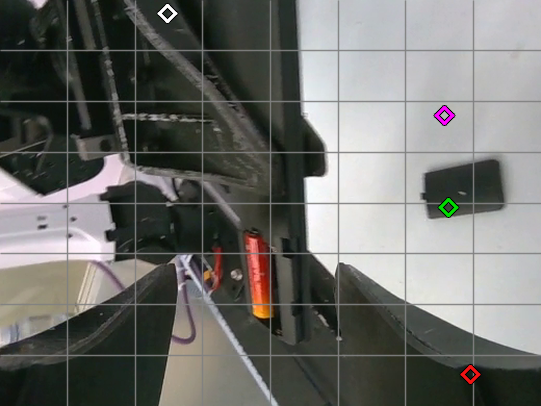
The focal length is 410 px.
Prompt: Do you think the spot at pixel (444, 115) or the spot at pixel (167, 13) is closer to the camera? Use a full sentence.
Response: Comparing the spot at pixel (444, 115) with the spot at pixel (167, 13), the nearer to the camera is the spot at pixel (167, 13).

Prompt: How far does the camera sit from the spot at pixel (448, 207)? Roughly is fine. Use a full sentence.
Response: Judging by eye, the spot at pixel (448, 207) is 32cm from the camera.

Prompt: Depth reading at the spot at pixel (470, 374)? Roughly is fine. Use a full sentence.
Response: Seen from the camera, the spot at pixel (470, 374) lies at a depth of 5cm.

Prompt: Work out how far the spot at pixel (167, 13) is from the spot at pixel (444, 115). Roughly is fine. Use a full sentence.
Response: The spot at pixel (167, 13) and the spot at pixel (444, 115) sit about 25cm from each other.

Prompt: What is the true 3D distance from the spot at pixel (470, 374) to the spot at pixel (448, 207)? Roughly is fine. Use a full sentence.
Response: Measured point to point, the spot at pixel (470, 374) and the spot at pixel (448, 207) are 29cm apart.

